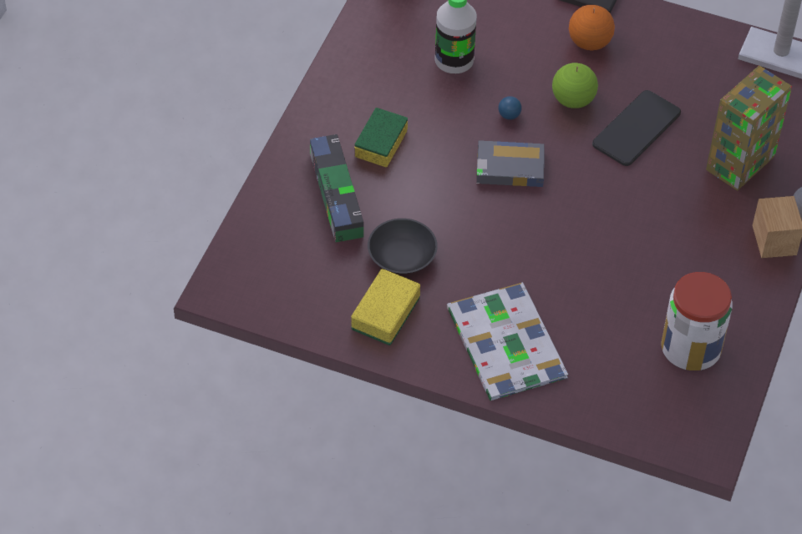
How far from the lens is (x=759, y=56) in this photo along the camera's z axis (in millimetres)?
3426

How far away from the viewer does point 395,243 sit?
3.191 m

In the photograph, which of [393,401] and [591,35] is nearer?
[591,35]

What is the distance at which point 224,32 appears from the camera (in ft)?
15.259

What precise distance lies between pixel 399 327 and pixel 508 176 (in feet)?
1.081

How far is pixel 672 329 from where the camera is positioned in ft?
9.881

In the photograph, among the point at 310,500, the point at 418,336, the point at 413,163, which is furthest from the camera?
the point at 310,500

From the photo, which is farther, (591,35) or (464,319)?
(591,35)

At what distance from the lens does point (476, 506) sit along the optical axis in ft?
12.868

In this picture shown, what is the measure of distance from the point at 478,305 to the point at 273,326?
0.306 m

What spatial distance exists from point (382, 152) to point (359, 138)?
0.146 ft

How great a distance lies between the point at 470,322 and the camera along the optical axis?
3.096 meters

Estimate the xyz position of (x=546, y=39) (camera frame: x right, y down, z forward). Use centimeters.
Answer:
(24.1, -37.7, 346.1)

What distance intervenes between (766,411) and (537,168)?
1.035 meters

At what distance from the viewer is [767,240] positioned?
10.357 feet

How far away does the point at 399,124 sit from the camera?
3300mm

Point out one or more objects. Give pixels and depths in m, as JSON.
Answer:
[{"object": "ball", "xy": [510, 108], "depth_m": 3.324}]

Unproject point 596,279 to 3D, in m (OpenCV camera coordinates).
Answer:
(0.295, 0.018, 3.161)
